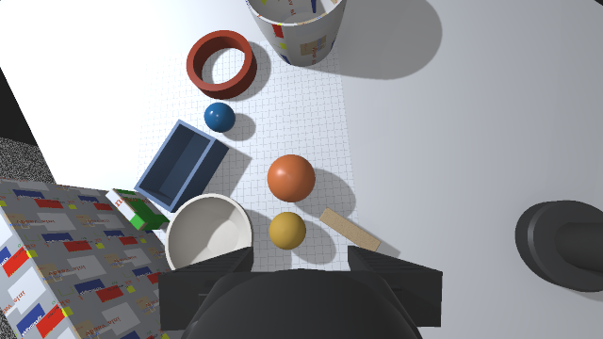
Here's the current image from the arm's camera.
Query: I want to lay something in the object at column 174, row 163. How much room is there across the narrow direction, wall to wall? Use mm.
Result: 50 millimeters
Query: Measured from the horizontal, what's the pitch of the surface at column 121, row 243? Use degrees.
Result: 90°
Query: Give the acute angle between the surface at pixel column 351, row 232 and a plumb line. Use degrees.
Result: 90°
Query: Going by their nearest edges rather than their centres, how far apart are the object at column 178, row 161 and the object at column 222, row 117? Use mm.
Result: 9 millimeters
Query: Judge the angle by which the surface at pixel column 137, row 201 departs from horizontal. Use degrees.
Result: 90°
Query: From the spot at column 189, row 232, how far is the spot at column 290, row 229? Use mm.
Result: 135 millimeters
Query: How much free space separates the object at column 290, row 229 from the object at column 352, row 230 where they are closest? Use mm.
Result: 17 millimeters
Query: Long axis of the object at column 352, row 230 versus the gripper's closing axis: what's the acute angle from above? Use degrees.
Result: 34°
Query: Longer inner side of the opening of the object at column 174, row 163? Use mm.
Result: 92 millimeters
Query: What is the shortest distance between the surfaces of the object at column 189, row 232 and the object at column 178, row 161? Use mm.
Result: 5 millimeters
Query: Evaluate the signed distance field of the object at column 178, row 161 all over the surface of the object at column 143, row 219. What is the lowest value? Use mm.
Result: 14 millimeters
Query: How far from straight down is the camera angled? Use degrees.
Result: 14°
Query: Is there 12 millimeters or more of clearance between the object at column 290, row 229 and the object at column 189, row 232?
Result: yes
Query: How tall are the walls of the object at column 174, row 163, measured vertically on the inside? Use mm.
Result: 35 millimeters
